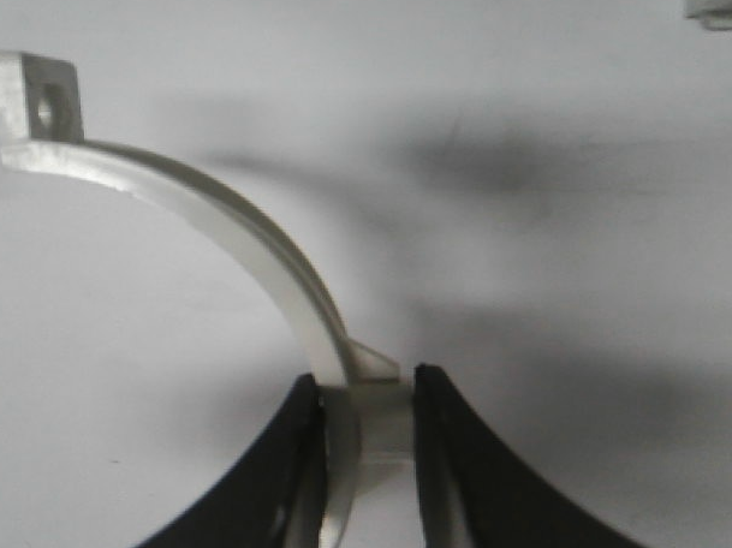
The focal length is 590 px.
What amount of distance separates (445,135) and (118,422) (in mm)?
131

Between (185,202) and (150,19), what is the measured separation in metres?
0.095

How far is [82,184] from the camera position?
17.5cm

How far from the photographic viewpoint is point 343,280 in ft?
0.583

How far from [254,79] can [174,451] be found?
0.374ft

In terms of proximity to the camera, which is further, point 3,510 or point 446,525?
point 3,510

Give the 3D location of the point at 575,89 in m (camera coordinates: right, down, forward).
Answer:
(0.061, -0.054, 0.172)

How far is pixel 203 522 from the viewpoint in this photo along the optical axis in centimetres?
7.0

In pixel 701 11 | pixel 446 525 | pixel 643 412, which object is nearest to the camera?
pixel 446 525

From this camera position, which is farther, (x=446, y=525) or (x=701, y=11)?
(x=701, y=11)

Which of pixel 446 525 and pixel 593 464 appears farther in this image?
pixel 593 464

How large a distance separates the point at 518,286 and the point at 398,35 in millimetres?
82

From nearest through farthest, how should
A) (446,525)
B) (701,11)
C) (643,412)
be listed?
(446,525), (701,11), (643,412)

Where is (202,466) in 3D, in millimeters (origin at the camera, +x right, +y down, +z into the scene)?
(-50, 59, 184)

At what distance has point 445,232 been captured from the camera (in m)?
0.176

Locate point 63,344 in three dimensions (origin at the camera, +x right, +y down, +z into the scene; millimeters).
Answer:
(-91, 21, 180)

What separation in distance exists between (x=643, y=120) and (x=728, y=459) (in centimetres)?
10.6

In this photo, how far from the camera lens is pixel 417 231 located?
0.176 meters

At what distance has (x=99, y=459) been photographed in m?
0.183

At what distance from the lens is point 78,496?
18.4cm

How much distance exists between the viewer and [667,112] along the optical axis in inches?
6.78

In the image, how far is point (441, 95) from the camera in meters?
0.172

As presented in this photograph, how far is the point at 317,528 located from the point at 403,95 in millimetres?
122
